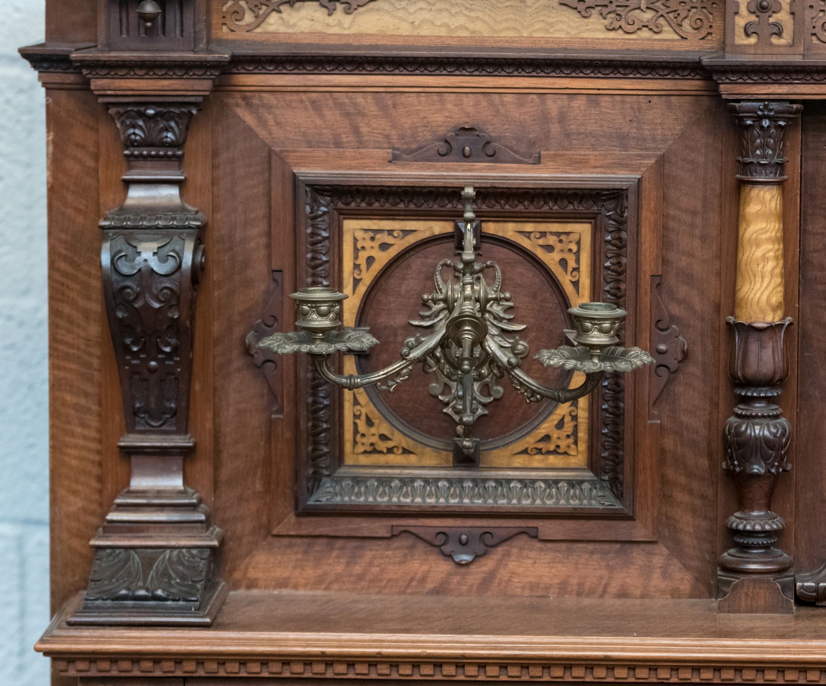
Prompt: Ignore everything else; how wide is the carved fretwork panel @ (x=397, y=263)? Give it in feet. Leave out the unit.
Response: 0.8

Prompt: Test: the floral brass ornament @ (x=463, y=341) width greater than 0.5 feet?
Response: Yes.

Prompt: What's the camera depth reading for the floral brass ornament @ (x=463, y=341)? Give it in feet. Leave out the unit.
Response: 4.3

